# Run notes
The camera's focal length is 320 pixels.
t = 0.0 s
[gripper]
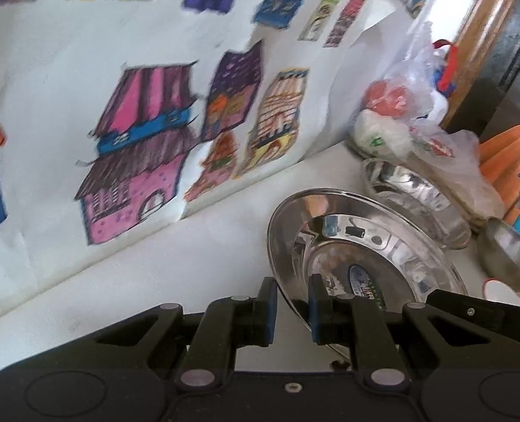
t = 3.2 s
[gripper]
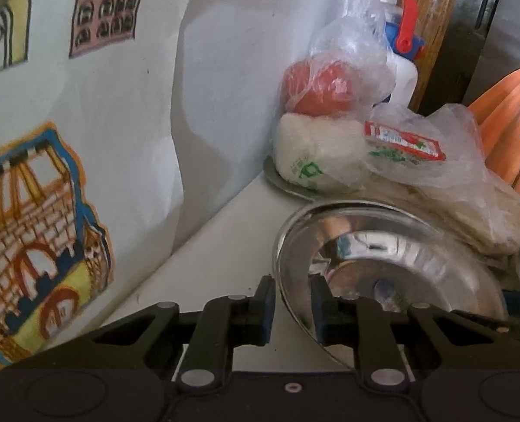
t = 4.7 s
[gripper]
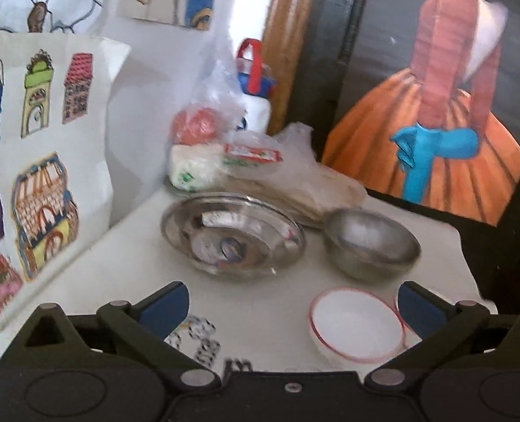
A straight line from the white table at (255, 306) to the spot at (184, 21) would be 38.2 cm long.
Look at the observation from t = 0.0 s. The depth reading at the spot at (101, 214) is 17.4 cm.
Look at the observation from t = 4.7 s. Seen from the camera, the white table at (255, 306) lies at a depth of 31.4 cm.
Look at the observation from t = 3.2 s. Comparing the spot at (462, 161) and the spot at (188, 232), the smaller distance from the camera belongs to the spot at (188, 232).
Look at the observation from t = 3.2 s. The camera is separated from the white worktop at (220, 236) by 24.6 cm.
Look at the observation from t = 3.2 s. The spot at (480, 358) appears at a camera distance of 5.6 cm.
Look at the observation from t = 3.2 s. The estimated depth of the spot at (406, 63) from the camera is 31.7 cm.
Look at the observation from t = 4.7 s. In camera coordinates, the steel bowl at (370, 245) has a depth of 39.9 cm.
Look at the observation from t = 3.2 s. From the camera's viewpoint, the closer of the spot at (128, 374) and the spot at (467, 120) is the spot at (128, 374).
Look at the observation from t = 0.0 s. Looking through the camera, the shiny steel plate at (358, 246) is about 22.9 cm away.
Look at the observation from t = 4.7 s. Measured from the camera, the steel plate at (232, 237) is 39.4 cm away.
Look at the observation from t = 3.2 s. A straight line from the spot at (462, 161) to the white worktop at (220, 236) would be 24.1 cm long.
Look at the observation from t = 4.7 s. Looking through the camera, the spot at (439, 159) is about 79.1 cm away.
